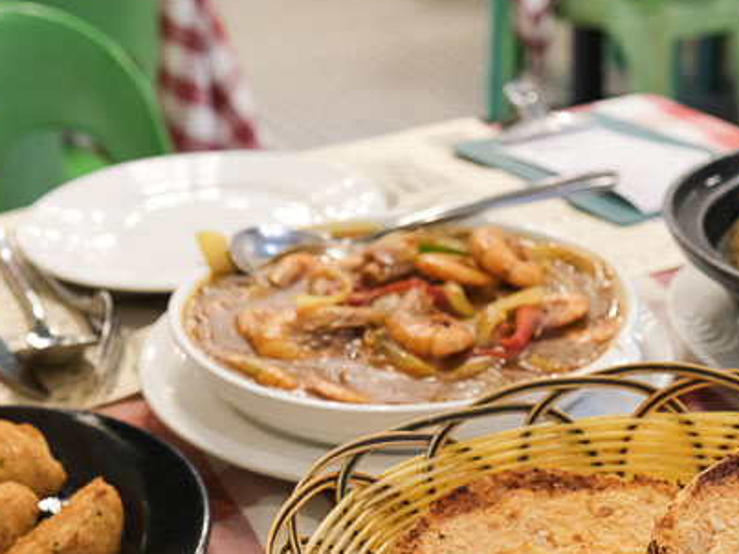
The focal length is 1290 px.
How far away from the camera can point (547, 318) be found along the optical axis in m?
0.79

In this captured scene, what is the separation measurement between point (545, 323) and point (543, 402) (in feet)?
0.42

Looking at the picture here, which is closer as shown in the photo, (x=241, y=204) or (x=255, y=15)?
(x=241, y=204)

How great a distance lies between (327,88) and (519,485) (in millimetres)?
3698

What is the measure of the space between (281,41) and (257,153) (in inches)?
148

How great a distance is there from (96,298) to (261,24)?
4.25 metres

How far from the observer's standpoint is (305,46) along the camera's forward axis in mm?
4749

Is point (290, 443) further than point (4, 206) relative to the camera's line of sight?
No

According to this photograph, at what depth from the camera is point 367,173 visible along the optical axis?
1.18m

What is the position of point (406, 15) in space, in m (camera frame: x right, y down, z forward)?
(0.15, -1.05, 5.10)

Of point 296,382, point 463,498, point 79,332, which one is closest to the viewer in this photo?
point 463,498

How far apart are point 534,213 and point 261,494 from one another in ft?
1.44

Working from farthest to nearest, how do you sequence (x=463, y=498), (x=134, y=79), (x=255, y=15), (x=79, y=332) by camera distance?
1. (x=255, y=15)
2. (x=134, y=79)
3. (x=79, y=332)
4. (x=463, y=498)

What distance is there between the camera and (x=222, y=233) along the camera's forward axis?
3.32 feet

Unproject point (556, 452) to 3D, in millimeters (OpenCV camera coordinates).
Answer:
(95, 88, 662)

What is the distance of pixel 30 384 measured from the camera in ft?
2.89

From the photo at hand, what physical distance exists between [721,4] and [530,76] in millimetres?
557

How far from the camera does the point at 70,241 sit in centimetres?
104

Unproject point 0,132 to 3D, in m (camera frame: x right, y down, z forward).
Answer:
(-0.44, -0.17, 1.55)

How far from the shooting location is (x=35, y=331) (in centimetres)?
89

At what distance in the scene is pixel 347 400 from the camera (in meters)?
0.71

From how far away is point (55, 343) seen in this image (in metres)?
0.88
